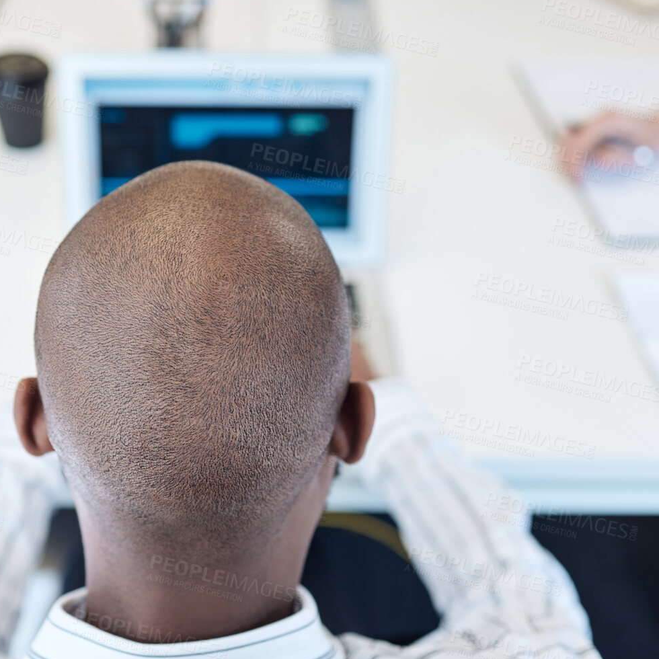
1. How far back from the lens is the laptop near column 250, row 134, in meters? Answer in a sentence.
The laptop near column 250, row 134 is at a depth of 1.046 m.
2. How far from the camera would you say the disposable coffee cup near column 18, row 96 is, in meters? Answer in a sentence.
Seen from the camera, the disposable coffee cup near column 18, row 96 lies at a depth of 1.155 m.
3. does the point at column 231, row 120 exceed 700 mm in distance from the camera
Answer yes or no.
yes
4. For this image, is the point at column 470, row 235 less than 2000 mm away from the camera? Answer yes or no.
yes
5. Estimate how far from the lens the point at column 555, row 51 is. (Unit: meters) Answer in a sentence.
The range from the camera to the point at column 555, row 51 is 1.353 m.
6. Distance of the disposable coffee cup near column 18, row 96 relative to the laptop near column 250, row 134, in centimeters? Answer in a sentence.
The estimated distance from the disposable coffee cup near column 18, row 96 to the laptop near column 250, row 134 is 26.3 cm.
